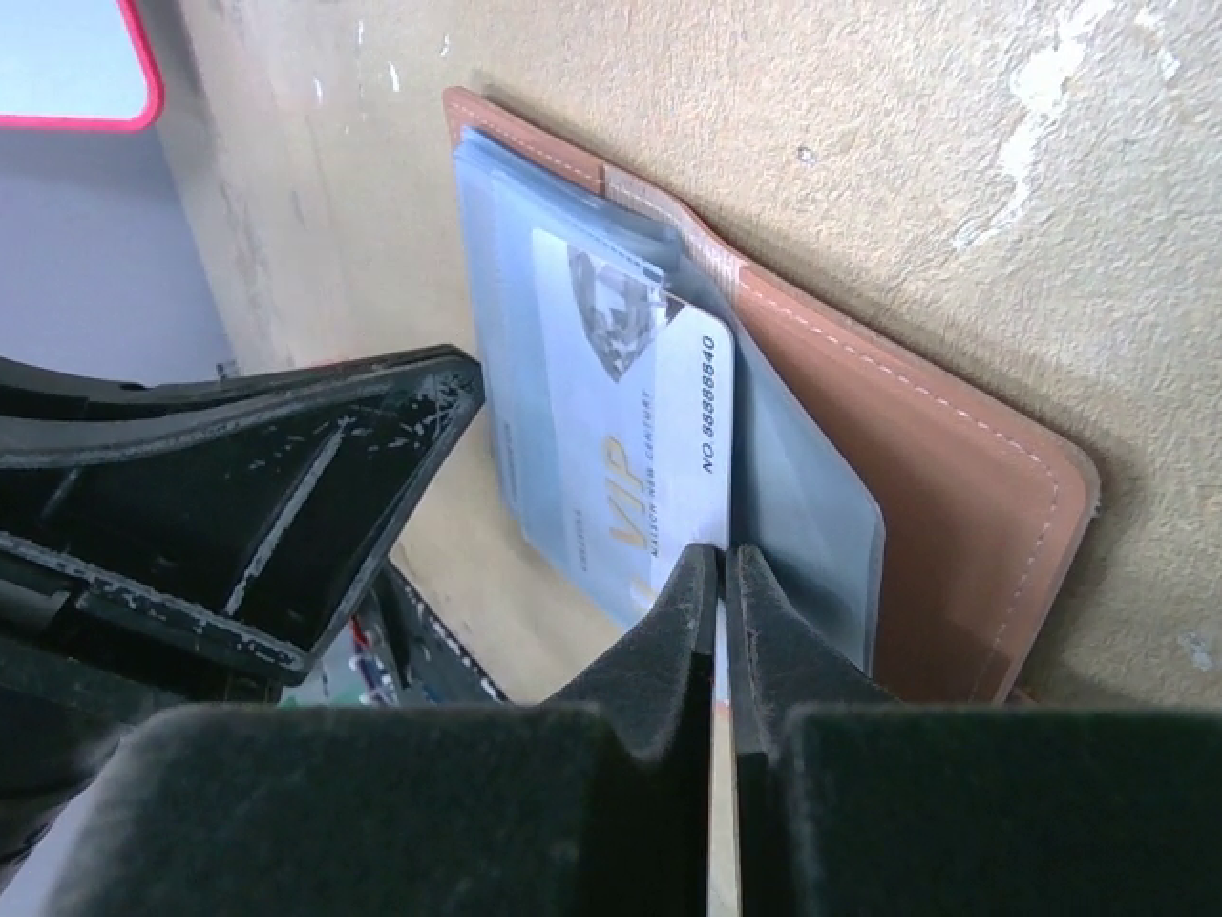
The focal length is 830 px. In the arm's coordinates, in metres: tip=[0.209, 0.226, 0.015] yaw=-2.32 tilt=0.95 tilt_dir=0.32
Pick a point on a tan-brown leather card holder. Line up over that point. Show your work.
Tan-brown leather card holder: pixel (982, 486)
Spot straight below the gripper: (759, 540)
Offset right in the image ~ 0.047 m
Offset up in the image ~ 0.034 m
Image right, in the arm's axes = (cos(yaw), sin(yaw)) = (cos(-2.32), sin(-2.32)) = (-0.681, -0.732)
Image up, in the arm's axes = (-sin(yaw), cos(yaw)) = (0.732, -0.681)
Move = offset right * image right + offset up * image up = 0.047 * (-0.681, -0.732) + 0.034 * (0.732, -0.681) = (-0.007, -0.058) m
New position = tip + move = (0.209, 0.226) + (-0.007, -0.058) = (0.202, 0.168) m
Distance to move = sqrt((-0.007)**2 + (-0.058)**2) = 0.058 m
Already lined up (within 0.02 m)? 0.058 >= 0.02, so no
